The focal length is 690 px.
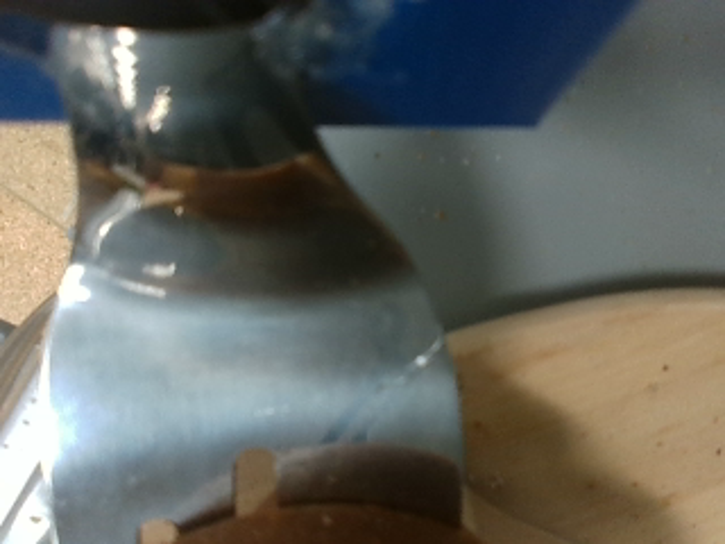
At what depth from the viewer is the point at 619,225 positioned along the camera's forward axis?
118 millimetres

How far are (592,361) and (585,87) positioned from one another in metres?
0.044

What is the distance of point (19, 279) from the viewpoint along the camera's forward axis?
373 mm

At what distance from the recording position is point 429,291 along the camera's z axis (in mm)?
120

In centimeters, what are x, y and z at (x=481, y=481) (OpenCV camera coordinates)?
(1.7, 3.3, 10.9)

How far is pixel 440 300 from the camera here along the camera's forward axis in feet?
0.395

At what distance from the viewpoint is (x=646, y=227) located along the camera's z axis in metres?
0.118

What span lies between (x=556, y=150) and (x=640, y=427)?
0.151ft

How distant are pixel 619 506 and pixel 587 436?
13mm

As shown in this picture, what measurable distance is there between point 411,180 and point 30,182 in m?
0.307

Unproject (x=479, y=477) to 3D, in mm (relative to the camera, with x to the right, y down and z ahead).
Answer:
(17, 32, 109)

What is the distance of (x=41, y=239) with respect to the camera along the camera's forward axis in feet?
1.208

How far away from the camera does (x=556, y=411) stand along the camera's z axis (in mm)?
107

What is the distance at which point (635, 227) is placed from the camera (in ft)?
0.387

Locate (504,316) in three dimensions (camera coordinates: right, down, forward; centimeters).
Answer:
(2.3, 0.8, 12.1)

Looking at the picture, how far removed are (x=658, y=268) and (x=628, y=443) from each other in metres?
0.031

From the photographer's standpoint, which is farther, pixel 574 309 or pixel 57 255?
pixel 57 255

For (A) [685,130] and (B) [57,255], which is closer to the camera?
(A) [685,130]

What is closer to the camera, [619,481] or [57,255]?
[619,481]

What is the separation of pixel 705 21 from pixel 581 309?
0.050 m

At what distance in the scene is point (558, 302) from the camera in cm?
12.1
